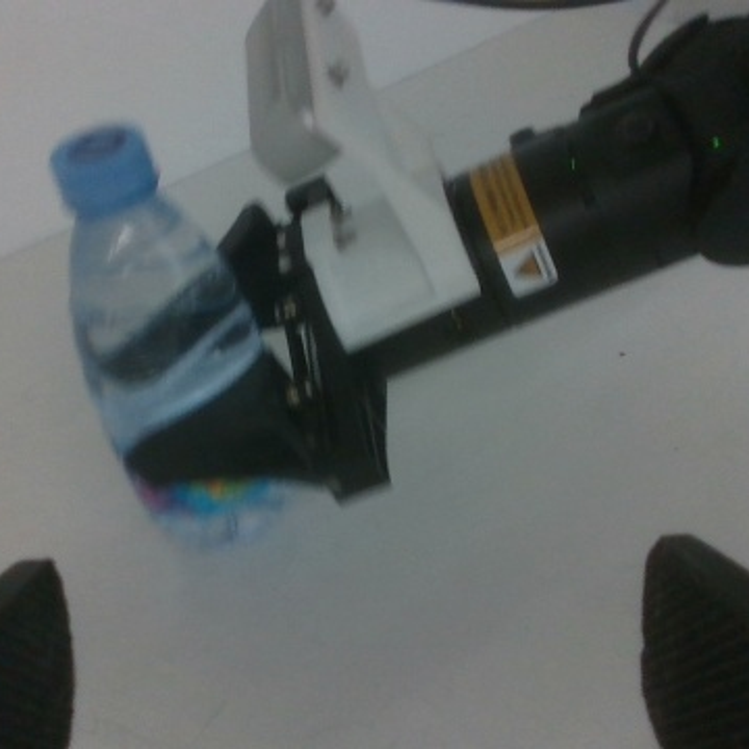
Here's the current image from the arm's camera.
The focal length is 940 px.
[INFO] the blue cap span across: 29 millimeters
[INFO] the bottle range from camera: 289 millimeters
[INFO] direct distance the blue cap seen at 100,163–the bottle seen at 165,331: 53 millimeters
